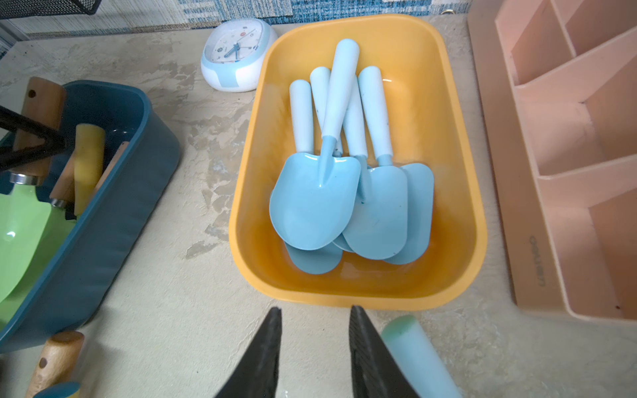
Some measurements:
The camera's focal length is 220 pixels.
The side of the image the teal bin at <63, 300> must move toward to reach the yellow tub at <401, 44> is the right.
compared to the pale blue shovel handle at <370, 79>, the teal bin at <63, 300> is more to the left in this shot.
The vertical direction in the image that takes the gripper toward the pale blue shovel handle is up.
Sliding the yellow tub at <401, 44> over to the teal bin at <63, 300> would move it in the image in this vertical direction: down.
